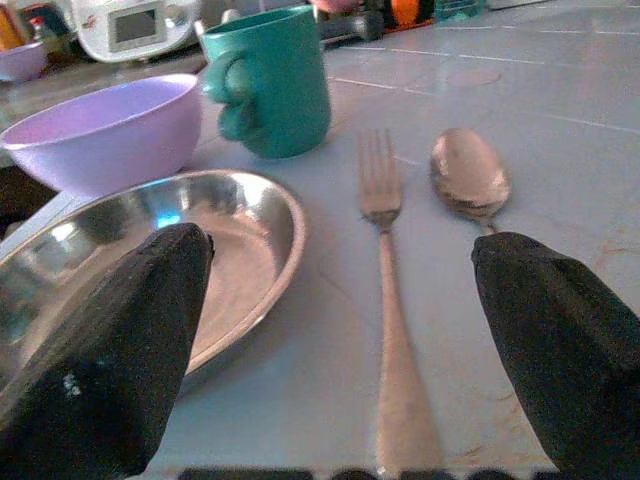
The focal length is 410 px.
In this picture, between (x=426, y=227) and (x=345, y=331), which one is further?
(x=426, y=227)

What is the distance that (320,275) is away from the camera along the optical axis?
0.602ft

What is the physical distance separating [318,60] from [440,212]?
0.140 metres

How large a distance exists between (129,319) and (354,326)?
106 mm

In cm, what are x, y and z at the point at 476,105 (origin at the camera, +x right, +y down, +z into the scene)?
(12.1, -9.9, 31.1)

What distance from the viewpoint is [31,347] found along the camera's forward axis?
17.9cm

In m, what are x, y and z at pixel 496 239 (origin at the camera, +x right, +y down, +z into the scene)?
(0.041, 0.001, 0.094)

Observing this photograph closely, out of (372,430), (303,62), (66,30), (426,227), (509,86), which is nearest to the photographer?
(372,430)

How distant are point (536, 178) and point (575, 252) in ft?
0.201

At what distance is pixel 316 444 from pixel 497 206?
132mm

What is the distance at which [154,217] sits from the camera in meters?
0.234

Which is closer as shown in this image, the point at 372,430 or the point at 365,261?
the point at 372,430

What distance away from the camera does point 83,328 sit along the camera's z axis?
6.0cm

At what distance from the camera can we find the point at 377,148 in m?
0.279

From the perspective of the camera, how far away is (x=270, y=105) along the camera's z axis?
0.854 feet

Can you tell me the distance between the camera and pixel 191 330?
8.5 cm

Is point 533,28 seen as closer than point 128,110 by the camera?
No

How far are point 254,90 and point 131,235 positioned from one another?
0.373ft

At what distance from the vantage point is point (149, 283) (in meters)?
0.070

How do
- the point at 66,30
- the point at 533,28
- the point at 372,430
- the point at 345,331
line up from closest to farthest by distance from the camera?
the point at 372,430 < the point at 345,331 < the point at 533,28 < the point at 66,30

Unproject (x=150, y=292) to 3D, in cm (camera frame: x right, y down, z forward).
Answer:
(-2.9, 1.0, 6.8)

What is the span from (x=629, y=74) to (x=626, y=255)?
22.3 centimetres

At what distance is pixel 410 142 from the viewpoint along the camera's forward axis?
0.907ft
